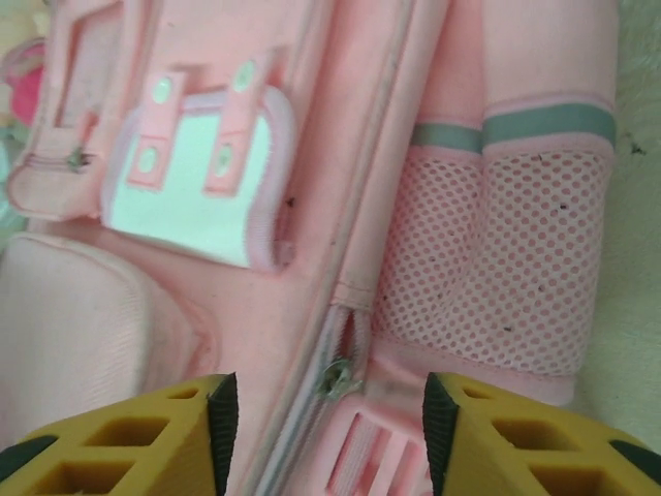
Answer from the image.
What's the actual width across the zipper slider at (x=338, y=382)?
It measures about 1.3 centimeters.
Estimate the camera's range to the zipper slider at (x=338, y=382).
It's roughly 13.1 centimeters from the lens.
